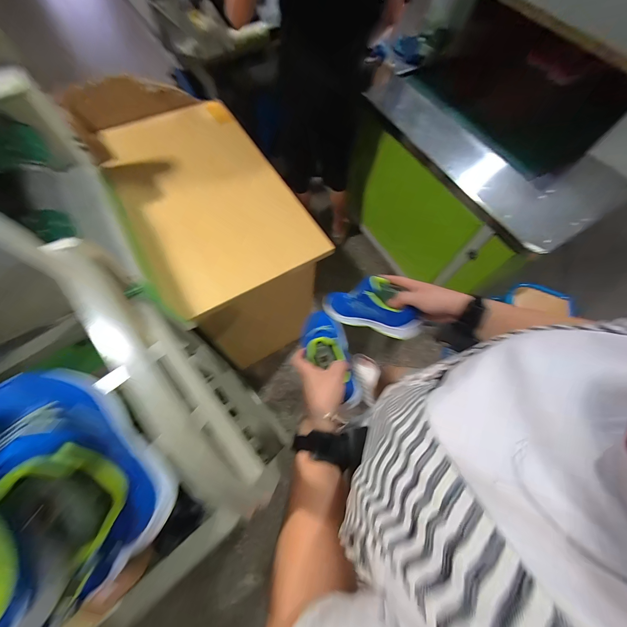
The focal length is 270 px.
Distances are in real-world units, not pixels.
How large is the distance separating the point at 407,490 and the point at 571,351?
0.569 ft

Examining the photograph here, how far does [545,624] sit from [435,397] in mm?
150

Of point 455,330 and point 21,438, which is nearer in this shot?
point 21,438

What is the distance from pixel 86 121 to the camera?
36.28 inches

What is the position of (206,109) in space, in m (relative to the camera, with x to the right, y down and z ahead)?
(-0.408, -0.779, 1.022)

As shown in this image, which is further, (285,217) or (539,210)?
(539,210)

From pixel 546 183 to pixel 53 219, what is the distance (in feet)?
5.402

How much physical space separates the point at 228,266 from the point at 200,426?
0.609 metres

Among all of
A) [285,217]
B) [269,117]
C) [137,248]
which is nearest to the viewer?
[137,248]

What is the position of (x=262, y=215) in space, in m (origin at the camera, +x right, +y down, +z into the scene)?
(-0.165, -0.312, 0.856)

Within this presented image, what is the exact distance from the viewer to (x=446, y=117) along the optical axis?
119.0 cm

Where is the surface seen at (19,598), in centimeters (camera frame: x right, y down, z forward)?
(-19.4, 18.8, 17.7)

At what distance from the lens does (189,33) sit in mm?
960

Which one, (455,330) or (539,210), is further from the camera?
(539,210)

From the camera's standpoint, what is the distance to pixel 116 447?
22.2 cm

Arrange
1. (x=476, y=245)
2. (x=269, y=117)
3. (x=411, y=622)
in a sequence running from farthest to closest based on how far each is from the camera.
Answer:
(x=269, y=117), (x=476, y=245), (x=411, y=622)

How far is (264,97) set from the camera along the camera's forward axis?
1270 mm

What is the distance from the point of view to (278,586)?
0.838ft

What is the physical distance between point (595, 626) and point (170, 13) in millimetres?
1548

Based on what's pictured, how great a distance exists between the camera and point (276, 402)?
1344mm

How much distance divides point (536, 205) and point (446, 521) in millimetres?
1603

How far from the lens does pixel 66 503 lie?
0.598ft

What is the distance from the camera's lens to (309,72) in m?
1.002
